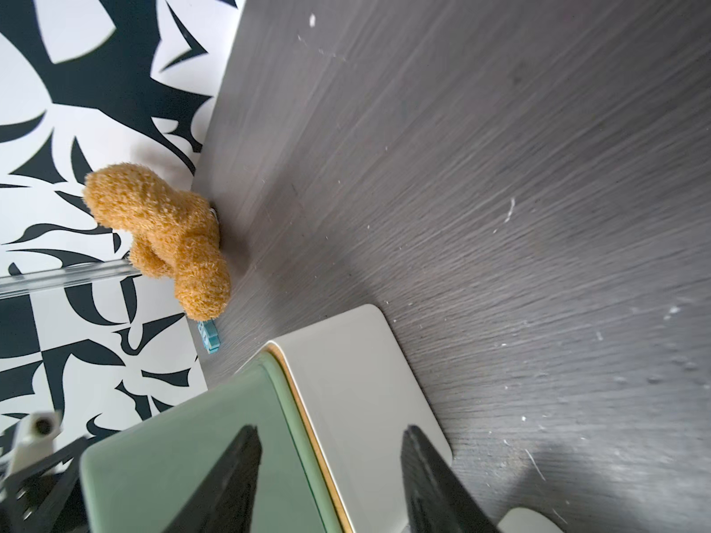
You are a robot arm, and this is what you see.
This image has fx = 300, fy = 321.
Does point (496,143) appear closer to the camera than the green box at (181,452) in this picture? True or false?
false

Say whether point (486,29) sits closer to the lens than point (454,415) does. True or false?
true

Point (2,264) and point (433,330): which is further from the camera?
point (2,264)

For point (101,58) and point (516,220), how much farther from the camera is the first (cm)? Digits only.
16.5

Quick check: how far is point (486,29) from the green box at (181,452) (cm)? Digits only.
25.4

